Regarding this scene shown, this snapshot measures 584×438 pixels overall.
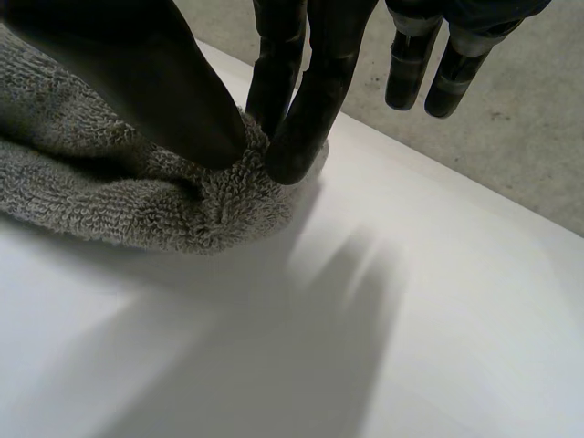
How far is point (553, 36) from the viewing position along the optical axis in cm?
51.5

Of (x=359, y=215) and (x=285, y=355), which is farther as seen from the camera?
(x=359, y=215)

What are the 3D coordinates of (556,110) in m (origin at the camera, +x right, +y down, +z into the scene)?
(0.406, -0.160, 0.541)

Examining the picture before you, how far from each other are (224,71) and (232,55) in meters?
0.121

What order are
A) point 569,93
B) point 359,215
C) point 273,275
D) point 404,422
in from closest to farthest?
1. point 404,422
2. point 273,275
3. point 359,215
4. point 569,93

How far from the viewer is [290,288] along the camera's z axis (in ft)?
1.007

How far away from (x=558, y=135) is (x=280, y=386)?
1.883ft

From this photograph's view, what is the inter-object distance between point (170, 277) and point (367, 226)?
0.748ft

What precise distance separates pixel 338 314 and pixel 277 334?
0.060 metres

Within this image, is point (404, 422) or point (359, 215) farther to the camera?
point (359, 215)

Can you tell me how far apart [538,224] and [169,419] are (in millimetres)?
593

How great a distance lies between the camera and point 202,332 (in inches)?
9.94

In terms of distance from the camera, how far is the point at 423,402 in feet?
0.870

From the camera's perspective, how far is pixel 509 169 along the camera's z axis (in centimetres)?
59.1

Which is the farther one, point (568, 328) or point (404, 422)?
point (568, 328)

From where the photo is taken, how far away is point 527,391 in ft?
0.993

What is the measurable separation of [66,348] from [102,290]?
44mm

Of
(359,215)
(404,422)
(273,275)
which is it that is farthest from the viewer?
(359,215)

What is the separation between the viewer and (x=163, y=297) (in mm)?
262

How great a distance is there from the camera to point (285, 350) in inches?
10.34

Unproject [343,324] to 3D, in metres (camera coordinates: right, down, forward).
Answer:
(0.045, 0.090, 0.297)

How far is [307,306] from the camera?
0.299 meters

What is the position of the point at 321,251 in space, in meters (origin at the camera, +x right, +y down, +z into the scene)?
(0.032, 0.035, 0.355)
